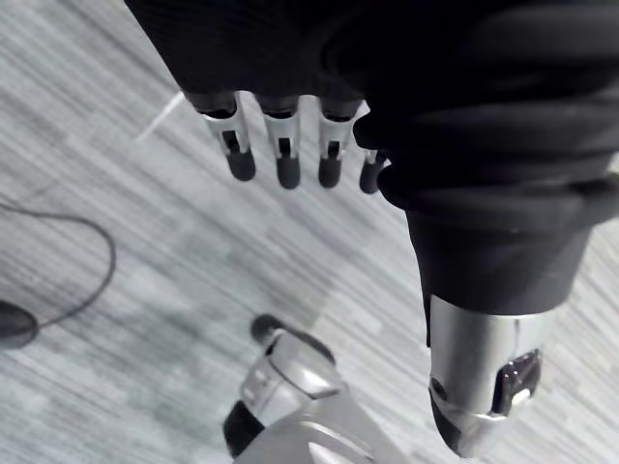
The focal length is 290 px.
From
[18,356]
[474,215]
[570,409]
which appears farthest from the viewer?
[570,409]

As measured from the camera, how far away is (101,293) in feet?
1.677

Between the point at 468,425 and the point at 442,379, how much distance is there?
29mm

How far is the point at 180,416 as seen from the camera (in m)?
0.533

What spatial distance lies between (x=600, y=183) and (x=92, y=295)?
25.43 inches

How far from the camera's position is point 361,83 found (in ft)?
0.210

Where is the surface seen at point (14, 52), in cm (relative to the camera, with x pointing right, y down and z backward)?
(-52.2, -32.2, -48.2)

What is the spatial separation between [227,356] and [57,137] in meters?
0.490

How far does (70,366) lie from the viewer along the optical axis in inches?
19.31

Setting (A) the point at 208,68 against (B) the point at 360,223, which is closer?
(A) the point at 208,68

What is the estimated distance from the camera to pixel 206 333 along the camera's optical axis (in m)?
0.553

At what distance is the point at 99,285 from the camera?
51.1 cm

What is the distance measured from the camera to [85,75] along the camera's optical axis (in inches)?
20.29

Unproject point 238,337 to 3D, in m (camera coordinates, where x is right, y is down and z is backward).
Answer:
(-0.156, 0.189, -0.568)

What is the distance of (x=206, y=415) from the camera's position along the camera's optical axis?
546 mm

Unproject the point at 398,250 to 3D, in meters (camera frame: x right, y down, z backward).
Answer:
(0.187, 0.023, -0.678)

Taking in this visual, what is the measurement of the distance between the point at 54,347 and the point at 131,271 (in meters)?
0.169

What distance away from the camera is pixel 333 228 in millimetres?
632

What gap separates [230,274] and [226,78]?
1.718 feet

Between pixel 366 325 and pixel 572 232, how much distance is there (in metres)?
0.604

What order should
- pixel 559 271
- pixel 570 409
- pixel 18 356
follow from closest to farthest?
pixel 559 271 < pixel 18 356 < pixel 570 409

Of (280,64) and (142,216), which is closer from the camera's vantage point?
(280,64)

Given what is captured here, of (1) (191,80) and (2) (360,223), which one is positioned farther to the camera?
(2) (360,223)
